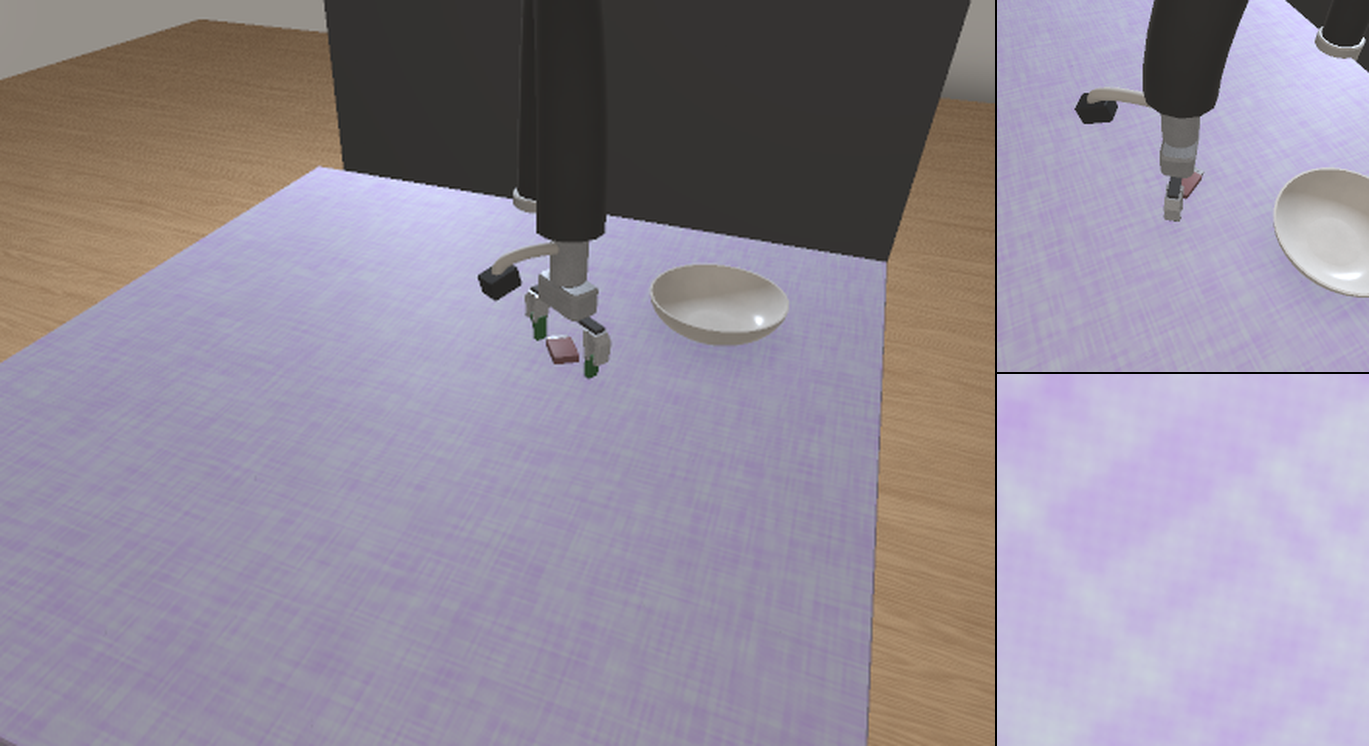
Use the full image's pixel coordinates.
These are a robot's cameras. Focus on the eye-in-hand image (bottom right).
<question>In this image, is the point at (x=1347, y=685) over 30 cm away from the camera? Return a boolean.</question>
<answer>false</answer>
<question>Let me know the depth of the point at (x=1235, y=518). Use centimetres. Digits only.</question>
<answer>13.1</answer>
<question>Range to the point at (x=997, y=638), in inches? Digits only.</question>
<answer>5.6</answer>
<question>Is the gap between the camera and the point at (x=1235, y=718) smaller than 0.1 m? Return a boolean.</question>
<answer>false</answer>
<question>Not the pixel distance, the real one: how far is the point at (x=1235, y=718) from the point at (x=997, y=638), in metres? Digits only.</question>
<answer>0.029</answer>
